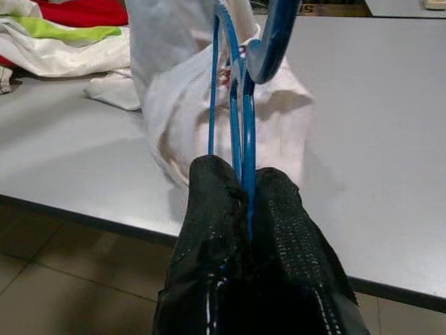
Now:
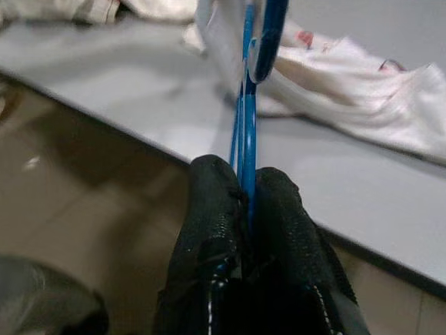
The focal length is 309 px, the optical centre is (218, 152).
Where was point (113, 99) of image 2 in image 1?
[14, 172]
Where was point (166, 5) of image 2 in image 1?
[64, 63]
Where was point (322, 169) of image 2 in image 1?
hidden
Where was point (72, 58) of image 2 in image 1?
out of view
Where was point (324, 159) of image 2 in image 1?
hidden
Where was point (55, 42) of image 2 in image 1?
out of view
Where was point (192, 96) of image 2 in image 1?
[98, 151]
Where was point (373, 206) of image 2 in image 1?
hidden
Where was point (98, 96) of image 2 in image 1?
out of view
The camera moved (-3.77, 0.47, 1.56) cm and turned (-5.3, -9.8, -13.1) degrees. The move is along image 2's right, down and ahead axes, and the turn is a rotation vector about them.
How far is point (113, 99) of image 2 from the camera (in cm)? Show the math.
Match in image 1: (14, 172)
Lens distortion: small
Corrected for the turn = (14, 172) rotated by (5.3, 9.8, 13.1) degrees = (85, 106)
Shift in x = 85 - 113 = -28 px
Pixels from centre = 85 - 218 = -133 px
Depth = (focal length · move right - pixels from centre · move ahead) / shift = (309 · (-3.77) - (-133) · 1.56) / (-28) = (-1164.93 - (-207.48)) / (-28) = -957.45 / (-28) = 34.2 cm
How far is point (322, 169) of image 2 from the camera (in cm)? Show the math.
Match in image 1: hidden, so can't triangulate
Depth ≈ 25.2 cm
